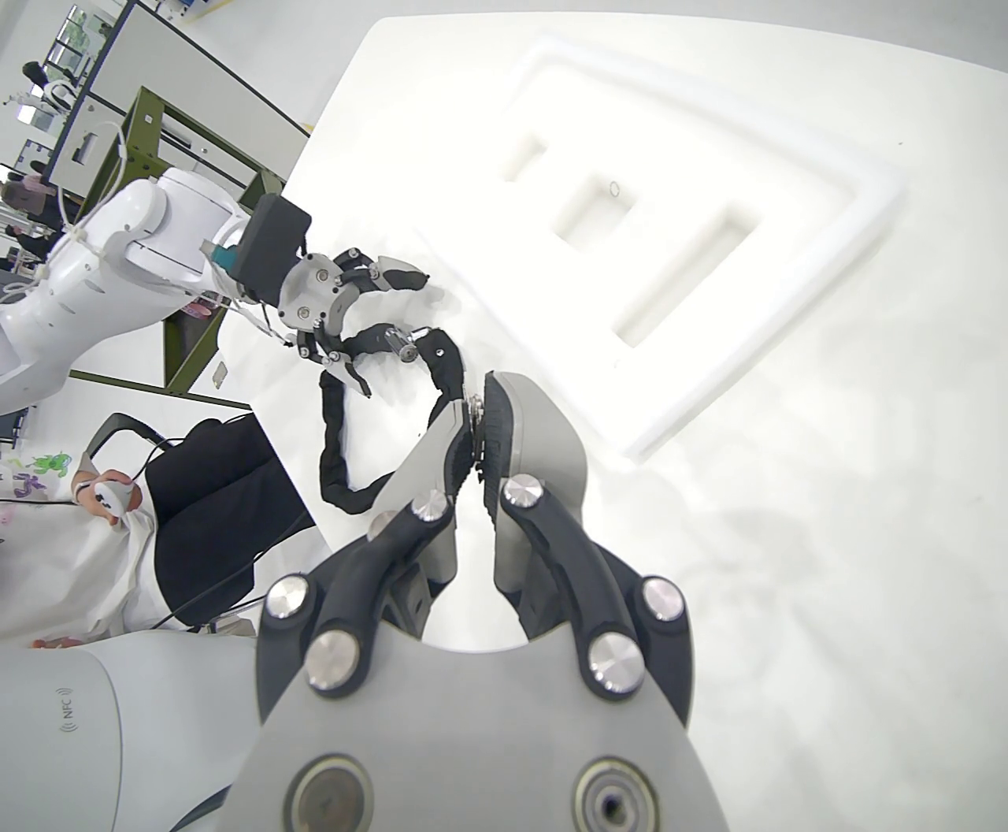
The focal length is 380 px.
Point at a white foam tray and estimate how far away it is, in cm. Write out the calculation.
Location: (646, 226)
Edges: (513, 335), (746, 101)
Size in the image = √((746 - 513)² + (335 - 101)²) = 330 px
Physical size ≈ 22.5 cm
Depth = focal length · physical size / size in the image = 380 · 22.5 / 330 = 25.9 cm
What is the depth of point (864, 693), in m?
0.174
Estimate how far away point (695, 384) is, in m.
0.207
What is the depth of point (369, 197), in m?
0.474
